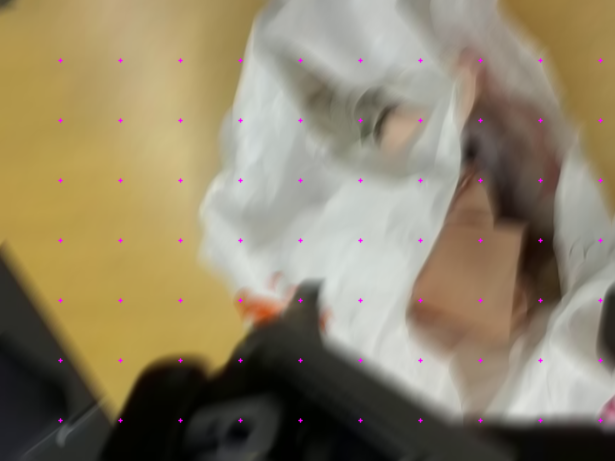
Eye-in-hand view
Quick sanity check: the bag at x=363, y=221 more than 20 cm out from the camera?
yes

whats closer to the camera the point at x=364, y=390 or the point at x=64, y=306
point at x=364, y=390

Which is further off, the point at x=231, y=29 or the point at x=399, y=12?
point at x=231, y=29

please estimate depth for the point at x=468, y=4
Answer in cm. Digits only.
37.4

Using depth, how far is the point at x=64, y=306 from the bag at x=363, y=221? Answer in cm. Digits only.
65.7

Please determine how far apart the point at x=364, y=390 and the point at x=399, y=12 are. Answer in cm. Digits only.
25.9

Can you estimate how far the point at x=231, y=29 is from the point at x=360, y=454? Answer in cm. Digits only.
50.4

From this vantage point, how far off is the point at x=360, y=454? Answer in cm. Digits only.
8.6

